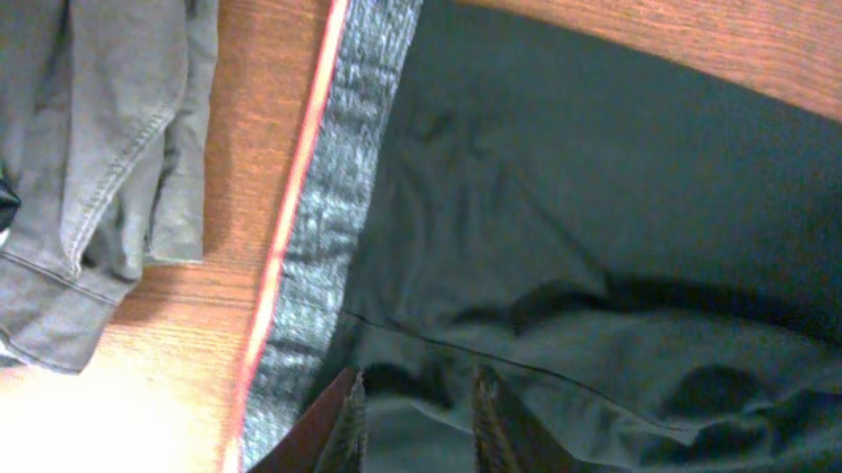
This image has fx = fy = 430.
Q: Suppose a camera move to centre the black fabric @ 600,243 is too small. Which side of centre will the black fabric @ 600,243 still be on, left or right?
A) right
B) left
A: A)
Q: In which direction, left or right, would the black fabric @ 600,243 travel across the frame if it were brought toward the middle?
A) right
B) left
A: B)
